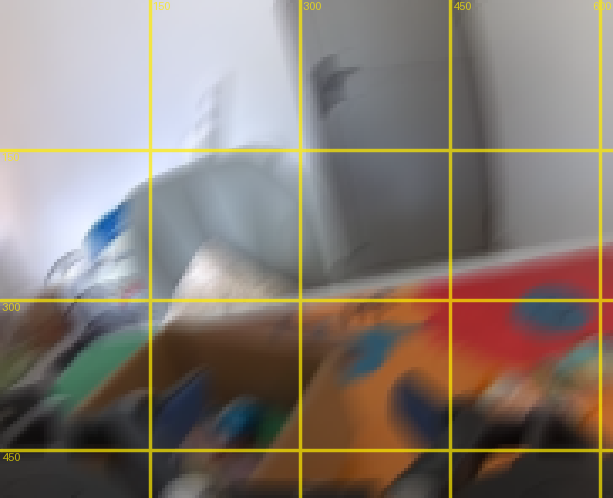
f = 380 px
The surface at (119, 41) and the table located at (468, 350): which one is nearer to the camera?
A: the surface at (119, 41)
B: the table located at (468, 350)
B
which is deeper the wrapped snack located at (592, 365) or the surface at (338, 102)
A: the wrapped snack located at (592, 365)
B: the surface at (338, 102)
B
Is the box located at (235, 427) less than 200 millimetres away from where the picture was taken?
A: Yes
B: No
B
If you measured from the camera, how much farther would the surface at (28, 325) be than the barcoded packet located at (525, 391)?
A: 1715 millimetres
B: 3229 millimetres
A
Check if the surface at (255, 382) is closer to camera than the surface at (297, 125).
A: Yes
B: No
A
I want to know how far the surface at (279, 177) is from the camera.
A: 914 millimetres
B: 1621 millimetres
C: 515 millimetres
A
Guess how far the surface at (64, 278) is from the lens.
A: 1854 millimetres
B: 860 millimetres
A
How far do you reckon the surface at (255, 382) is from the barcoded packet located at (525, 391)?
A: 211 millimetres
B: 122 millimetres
A
